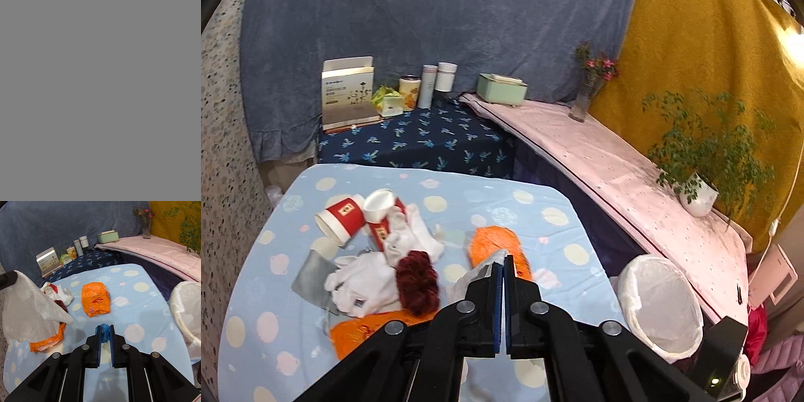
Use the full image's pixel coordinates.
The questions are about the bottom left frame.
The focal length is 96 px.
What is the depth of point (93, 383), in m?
0.14
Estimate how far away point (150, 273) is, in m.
0.64
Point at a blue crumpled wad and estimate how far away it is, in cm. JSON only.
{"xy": [104, 331], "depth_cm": 11.3}
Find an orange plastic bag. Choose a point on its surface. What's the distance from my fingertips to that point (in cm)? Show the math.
Where the fingertips would meet: pixel (106, 331), depth ≈ 12.9 cm
Orange plastic bag: pixel (96, 299), depth ≈ 27.4 cm
Ahead = object depth − fingertip depth = 27.4 − 12.9 = 14.5 cm
Right of the fingertips ≈ -2.9 cm
Down from the fingertips ≈ -5.3 cm
Straight-line distance = √(ahead² + right² + down²) = √(14.5² + (-2.9)² + (-5.3)²) = 15.7 cm
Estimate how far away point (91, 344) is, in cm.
8.3
